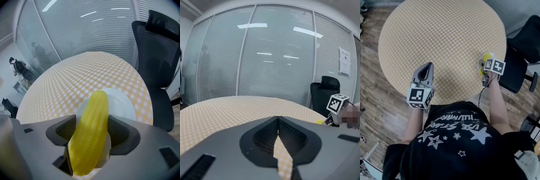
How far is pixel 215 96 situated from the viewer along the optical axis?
40.30 inches

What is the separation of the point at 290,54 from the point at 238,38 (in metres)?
0.858

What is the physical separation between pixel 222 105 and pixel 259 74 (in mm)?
598

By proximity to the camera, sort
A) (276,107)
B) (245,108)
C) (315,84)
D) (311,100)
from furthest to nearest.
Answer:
(311,100), (315,84), (276,107), (245,108)

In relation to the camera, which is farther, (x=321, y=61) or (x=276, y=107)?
(x=321, y=61)

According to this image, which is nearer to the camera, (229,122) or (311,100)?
(229,122)

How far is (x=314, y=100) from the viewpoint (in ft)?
2.424

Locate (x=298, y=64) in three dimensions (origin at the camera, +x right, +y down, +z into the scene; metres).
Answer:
(0.395, -0.346, 0.838)

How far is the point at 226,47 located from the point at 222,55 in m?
0.152

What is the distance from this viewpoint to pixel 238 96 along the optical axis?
0.725 m

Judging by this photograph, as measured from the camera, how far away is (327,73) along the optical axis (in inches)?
31.97

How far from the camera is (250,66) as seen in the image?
0.898 meters

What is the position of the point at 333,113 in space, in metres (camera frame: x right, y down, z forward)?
(0.254, 0.101, 0.200)

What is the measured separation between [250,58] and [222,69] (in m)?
0.497

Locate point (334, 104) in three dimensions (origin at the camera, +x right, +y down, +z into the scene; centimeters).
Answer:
(26.4, 6.6, 20.9)

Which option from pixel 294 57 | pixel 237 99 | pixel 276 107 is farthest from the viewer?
pixel 294 57

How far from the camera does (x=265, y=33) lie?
2.618ft

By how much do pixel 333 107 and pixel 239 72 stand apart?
1.060 meters

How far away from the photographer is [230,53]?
88.6 centimetres

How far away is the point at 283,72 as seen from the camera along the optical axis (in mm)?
875

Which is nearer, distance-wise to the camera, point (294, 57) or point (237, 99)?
point (237, 99)

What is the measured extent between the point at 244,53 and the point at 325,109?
1368 millimetres

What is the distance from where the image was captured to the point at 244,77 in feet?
3.054
